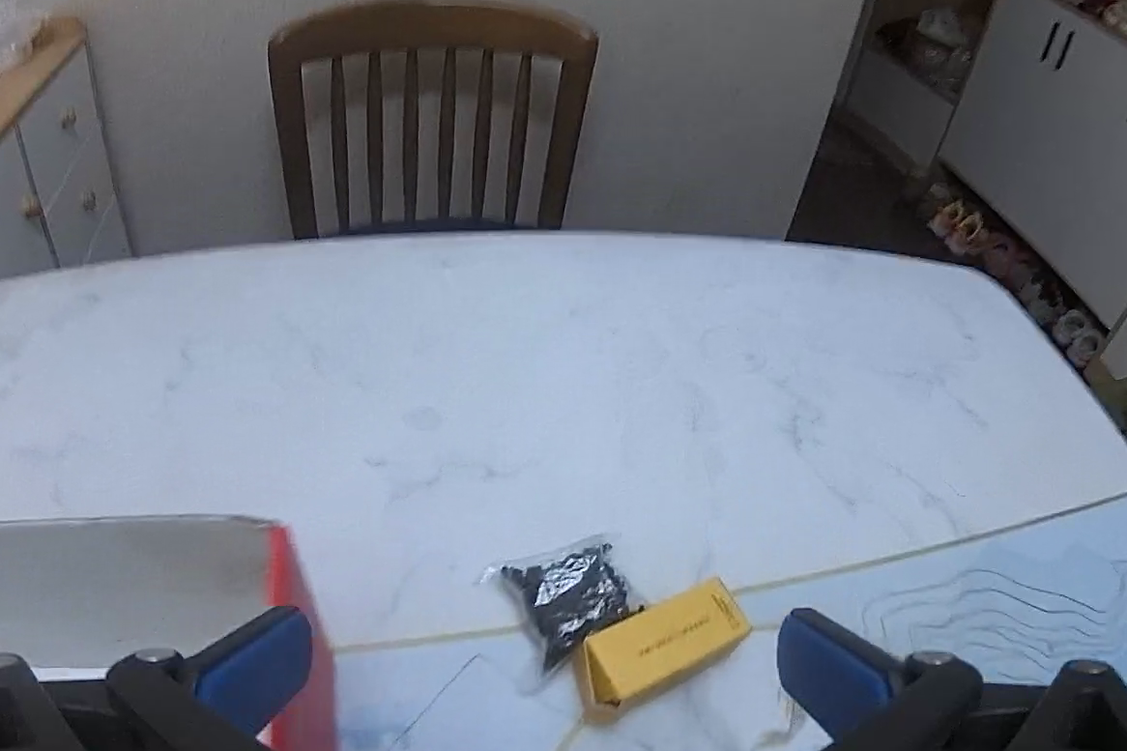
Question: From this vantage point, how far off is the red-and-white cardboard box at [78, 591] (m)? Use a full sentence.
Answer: Measured from the camera, the red-and-white cardboard box at [78, 591] is 0.215 meters away.

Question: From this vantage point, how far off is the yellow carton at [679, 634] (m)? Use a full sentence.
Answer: Measured from the camera, the yellow carton at [679, 634] is 0.283 meters away.

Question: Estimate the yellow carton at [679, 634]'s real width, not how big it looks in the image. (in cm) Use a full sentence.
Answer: The width across the yellow carton at [679, 634] works out to 3.2 centimeters.

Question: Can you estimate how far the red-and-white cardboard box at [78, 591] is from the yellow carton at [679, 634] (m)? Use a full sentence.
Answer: The yellow carton at [679, 634] and the red-and-white cardboard box at [78, 591] are 0.238 meters apart.

